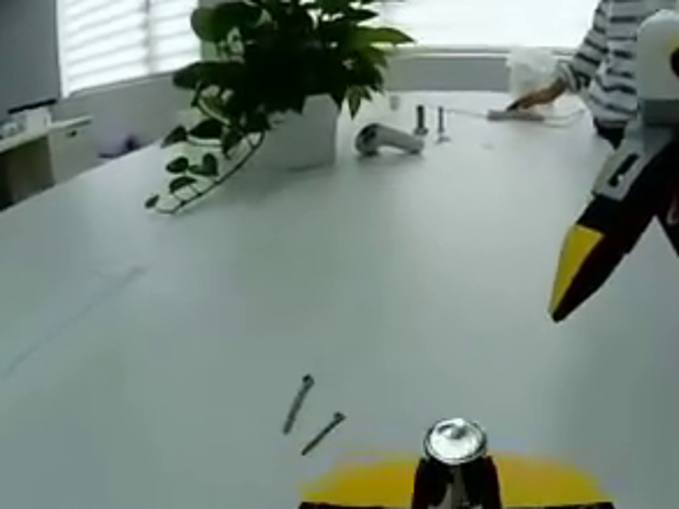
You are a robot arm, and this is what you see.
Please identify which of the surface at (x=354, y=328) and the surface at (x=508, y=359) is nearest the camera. surface at (x=508, y=359)
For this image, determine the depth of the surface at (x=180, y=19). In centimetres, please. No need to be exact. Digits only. 289
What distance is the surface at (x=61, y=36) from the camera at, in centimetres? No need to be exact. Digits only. 342
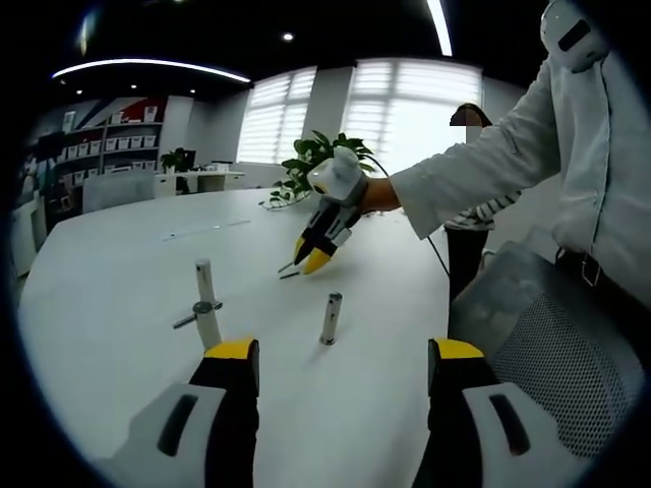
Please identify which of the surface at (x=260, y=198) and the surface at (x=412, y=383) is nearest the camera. surface at (x=412, y=383)
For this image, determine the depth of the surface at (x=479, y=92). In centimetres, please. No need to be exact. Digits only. 161
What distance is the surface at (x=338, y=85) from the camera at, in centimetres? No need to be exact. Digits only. 242
